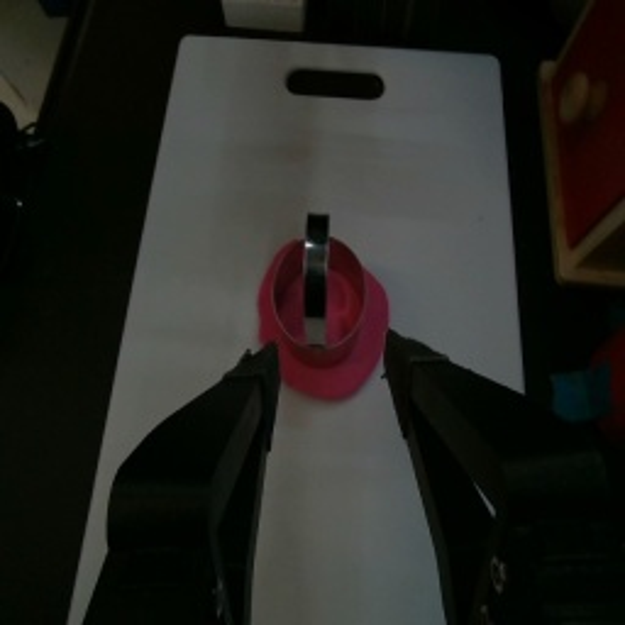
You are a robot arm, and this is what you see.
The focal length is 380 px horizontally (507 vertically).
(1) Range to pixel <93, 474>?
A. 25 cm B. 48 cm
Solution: A
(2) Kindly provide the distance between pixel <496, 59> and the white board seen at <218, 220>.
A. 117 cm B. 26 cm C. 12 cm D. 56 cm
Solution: B
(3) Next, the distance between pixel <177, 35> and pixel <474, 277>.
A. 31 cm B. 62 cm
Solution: A
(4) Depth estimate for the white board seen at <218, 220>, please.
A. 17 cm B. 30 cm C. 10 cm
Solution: B
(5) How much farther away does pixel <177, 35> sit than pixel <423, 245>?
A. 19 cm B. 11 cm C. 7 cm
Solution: C
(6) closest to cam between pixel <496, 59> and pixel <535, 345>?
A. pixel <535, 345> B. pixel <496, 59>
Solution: A
